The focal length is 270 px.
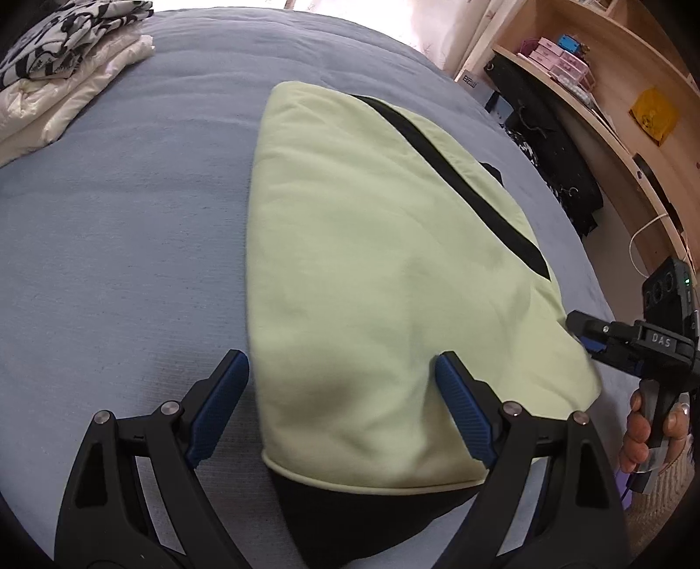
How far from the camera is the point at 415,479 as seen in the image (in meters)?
0.10

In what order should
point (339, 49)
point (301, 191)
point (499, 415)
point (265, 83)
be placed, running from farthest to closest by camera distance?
point (339, 49), point (265, 83), point (301, 191), point (499, 415)

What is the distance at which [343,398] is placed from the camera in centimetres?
10.5

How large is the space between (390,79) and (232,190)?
51.1 cm

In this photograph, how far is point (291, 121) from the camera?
18.3cm

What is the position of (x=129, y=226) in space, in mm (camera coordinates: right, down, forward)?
(-156, -37, 143)

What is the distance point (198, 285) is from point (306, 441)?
4.30 inches

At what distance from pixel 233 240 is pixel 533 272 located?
0.27 metres

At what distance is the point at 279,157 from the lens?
0.531 feet

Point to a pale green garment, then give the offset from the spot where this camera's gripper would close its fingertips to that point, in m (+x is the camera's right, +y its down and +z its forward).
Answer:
(385, 272), offset (0.021, -0.038, 0.011)

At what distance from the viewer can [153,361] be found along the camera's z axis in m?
0.11

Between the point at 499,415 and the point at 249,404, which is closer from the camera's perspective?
the point at 499,415

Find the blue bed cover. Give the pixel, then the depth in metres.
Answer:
(123, 245), 0.136 metres

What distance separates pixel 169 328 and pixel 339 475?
118 millimetres

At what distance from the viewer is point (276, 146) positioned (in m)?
0.17

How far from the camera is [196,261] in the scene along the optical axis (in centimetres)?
15.3

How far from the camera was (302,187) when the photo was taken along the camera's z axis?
0.15 metres

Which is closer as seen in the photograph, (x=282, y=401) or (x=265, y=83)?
(x=282, y=401)

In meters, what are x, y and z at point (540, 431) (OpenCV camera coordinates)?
(0.065, 0.052, 0.061)
